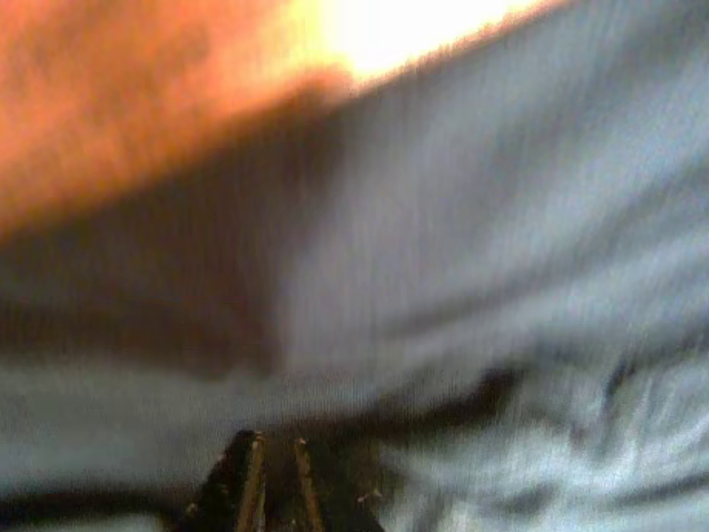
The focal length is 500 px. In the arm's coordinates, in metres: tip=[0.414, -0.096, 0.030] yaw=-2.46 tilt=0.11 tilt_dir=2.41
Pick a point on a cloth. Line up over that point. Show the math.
Cloth: pixel (507, 225)
Where the gripper would land: (276, 361)
Offset right in the picture: about 0.048 m
Offset up in the picture: about 0.035 m
Picture right, in the arm's axes = (cos(yaw), sin(yaw)) = (cos(-2.46), sin(-2.46)) = (-0.777, -0.630)
Picture up, in the arm's axes = (-sin(yaw), cos(yaw)) = (0.630, -0.777)
Move = offset right * picture right + offset up * picture up = 0.048 * (-0.777, -0.630) + 0.035 * (0.630, -0.777) = (-0.015, -0.057) m
Goal = tip + move = (0.414, -0.096) + (-0.015, -0.057) = (0.399, -0.153) m
Length of the move = sqrt((-0.015)^2 + (-0.057)^2) = 0.059 m
Lined up before the move (within 0.02 m)? 0.059 >= 0.02, so no
